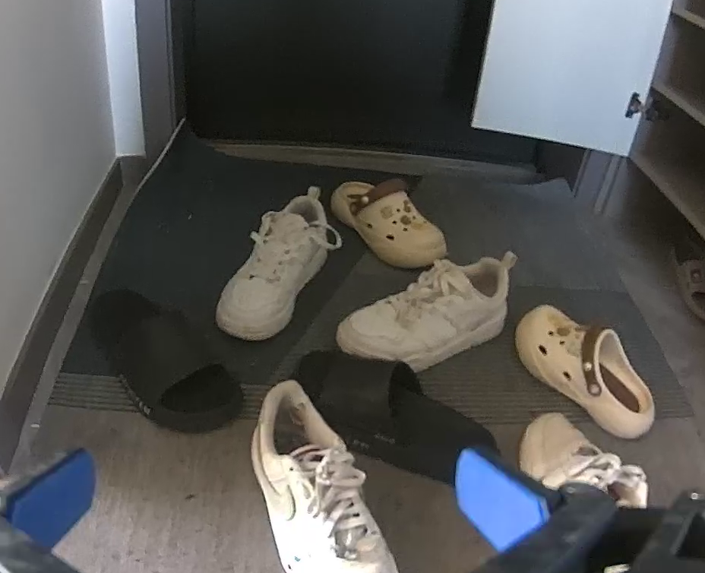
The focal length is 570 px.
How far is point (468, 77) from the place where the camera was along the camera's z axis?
1.229m

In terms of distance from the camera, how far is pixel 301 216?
33.33 inches

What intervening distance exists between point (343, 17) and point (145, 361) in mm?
851

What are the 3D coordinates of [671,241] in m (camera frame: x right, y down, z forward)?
(0.768, -0.117, 1.192)

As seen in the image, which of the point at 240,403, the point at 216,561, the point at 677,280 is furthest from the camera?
the point at 677,280

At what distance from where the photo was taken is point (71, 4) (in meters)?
0.723

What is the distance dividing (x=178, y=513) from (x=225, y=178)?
2.398ft

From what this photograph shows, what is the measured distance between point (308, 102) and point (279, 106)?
0.222ft

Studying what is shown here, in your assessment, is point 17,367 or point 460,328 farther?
point 460,328

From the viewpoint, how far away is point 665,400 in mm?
810

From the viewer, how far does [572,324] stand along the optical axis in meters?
0.807

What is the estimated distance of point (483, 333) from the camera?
32.80 inches

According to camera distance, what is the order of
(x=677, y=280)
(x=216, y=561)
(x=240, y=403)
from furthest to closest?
(x=677, y=280) → (x=240, y=403) → (x=216, y=561)

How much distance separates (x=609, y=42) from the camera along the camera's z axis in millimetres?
984

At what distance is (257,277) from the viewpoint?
79.7 centimetres

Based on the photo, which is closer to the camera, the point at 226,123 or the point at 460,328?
the point at 460,328

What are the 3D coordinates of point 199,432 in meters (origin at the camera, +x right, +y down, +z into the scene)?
(-0.188, 0.180, 0.662)

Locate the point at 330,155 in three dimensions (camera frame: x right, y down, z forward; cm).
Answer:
(-4.6, -30.0, 126.4)

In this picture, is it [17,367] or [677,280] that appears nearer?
[17,367]

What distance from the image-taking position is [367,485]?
63.9 centimetres

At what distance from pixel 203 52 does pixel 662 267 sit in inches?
43.84

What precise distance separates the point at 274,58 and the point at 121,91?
35.3 cm

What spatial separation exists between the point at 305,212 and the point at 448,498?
1.633 ft
